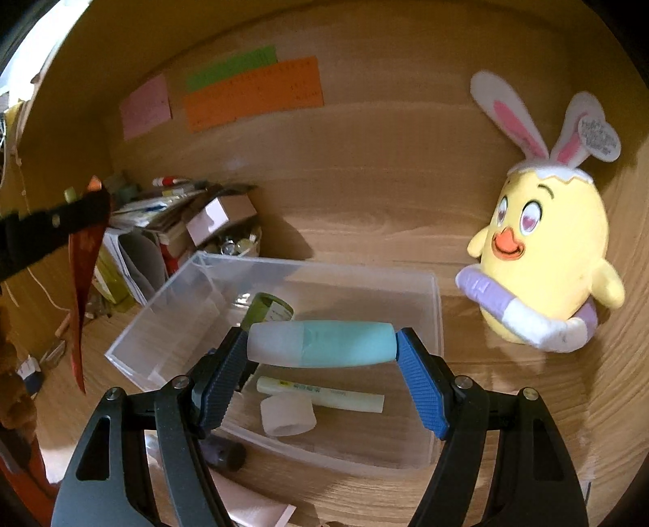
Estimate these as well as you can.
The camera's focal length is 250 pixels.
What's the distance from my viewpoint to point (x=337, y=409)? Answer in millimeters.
185 mm

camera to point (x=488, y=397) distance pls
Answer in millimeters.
58 mm

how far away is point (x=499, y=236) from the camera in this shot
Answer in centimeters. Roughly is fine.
19 cm

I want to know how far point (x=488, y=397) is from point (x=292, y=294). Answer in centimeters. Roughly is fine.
22 cm

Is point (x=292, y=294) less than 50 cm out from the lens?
Yes

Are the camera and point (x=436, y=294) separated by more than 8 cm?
Yes

